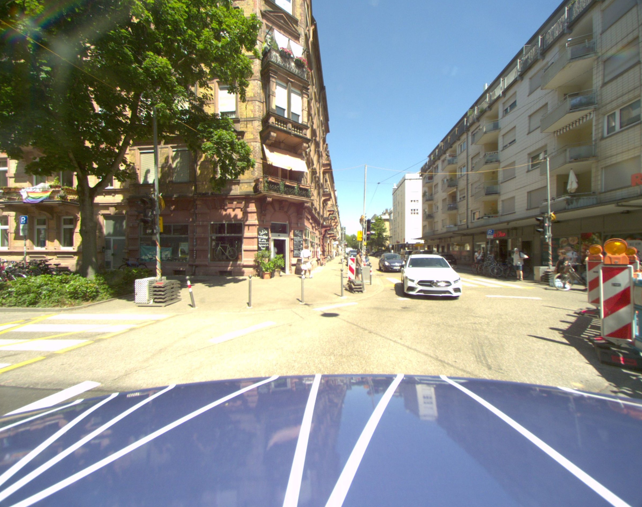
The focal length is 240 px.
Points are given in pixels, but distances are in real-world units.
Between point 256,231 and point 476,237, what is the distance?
2280cm

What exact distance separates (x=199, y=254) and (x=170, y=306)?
5.93 m

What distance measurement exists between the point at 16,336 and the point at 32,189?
14215mm

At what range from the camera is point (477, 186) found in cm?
2398

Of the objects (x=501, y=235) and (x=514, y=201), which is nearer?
(x=514, y=201)

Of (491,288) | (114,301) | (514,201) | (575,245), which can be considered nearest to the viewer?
(114,301)

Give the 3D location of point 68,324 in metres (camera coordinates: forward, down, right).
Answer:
(6.04, 1.79, -6.35)

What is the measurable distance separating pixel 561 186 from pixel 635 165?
13.9 feet

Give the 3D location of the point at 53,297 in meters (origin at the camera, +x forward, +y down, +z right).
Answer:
(6.84, 1.26, -7.65)

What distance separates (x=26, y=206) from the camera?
1366 cm

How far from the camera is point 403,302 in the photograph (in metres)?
8.37

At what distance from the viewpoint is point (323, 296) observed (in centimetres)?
924

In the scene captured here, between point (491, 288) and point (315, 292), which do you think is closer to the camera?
point (315, 292)

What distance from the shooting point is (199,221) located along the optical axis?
13.1 m

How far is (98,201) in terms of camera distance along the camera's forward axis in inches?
536

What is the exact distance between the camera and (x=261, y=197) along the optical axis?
12.4 metres

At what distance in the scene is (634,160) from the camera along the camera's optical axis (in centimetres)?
1122

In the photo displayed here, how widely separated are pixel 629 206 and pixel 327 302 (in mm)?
13336

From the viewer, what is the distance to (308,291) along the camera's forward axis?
10.0m

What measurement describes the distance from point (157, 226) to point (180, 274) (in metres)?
2.93

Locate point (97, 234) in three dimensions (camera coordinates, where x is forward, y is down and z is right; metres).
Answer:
(13.92, -1.09, -12.96)

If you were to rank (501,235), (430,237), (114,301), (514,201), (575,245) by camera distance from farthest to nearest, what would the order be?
(430,237)
(501,235)
(514,201)
(575,245)
(114,301)

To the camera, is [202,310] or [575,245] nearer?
[202,310]
